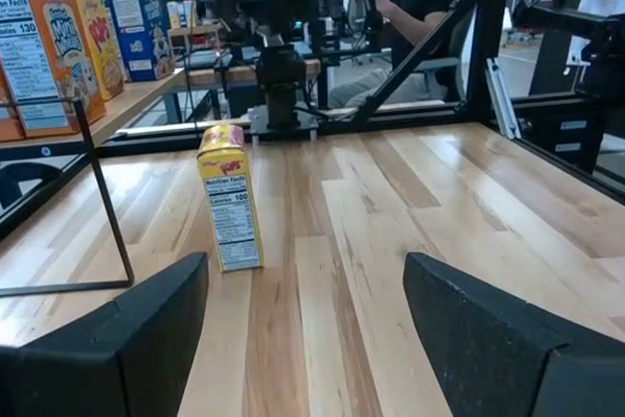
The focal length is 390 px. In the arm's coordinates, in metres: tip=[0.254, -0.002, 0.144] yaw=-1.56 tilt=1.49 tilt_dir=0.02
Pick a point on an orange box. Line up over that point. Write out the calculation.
Orange box: pixel (28, 9)
Going straight down, the gripper lands: below the image
Error right in the image ≈ -0.183 m
Error up in the image ≈ 0.224 m
Image right, in the arm's axes = (cos(yaw), sin(yaw)) = (cos(-1.56), sin(-1.56)) = (0.011, -1.000)
Image up, in the arm's axes = (-sin(yaw), cos(yaw)) = (1.000, 0.011)
Move = error right * image right + error up * image up = -0.183 * (0.011, -1.000) + 0.224 * (1.000, 0.011) = (0.222, 0.185) m
Target = tip + move = (0.254, -0.002) + (0.222, 0.185) = (0.476, 0.183) m
Distance to move = sqrt(0.222^2 + 0.185^2) = 0.289 m
Lined up already (within 0.02 m)? 0.289 >= 0.02, so no
